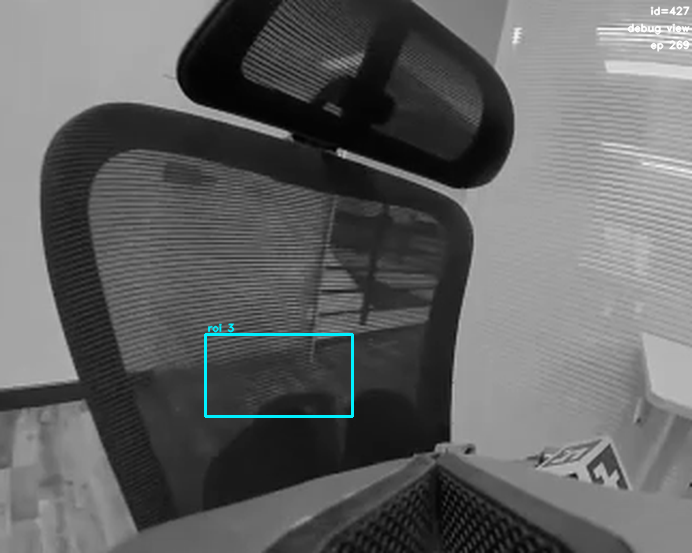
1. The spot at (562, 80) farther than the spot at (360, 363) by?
~49.8 centimetres
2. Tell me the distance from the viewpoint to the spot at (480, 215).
~116.6 centimetres
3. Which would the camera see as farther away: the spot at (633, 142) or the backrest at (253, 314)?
the spot at (633, 142)
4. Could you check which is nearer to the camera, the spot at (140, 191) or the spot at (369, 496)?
the spot at (369, 496)
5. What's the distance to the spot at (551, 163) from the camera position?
~95.7 centimetres
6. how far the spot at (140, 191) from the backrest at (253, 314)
~15.6 centimetres
